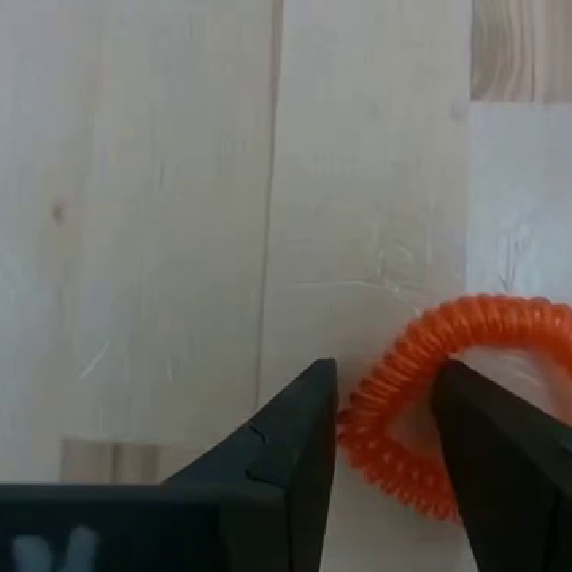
Relative to the TCP, is the orange-red spring keychain at (521, 321) off to the right? (Y/N) Y
How far is the orange-red spring keychain at (521, 321) from where the picture was taken? 4 inches
